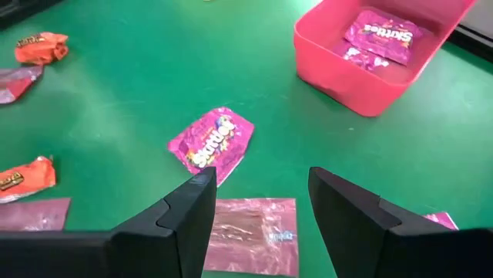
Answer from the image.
**Question:** How deep is the pale pink packet at (254, 224) relative to the fingertips, in the gripper's pointing direction? I need it in centimetres. No need to be exact. Spell it out.
**Answer:** nine centimetres

**Question:** Distance and direction, both horizontal and vertical, from the gripper's aim to the pale pink packet at (254, 224)? I need it in centimetres. No need to be exact. Spell it out.
**Answer:** zero centimetres to the left and ten centimetres down

